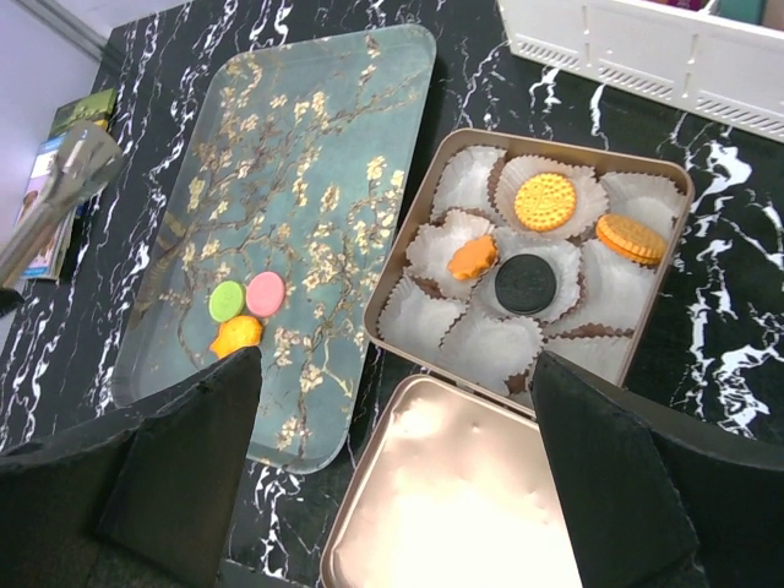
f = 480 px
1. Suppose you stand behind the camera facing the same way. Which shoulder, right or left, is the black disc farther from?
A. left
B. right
A. left
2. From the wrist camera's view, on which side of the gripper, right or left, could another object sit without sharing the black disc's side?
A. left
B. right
A. left
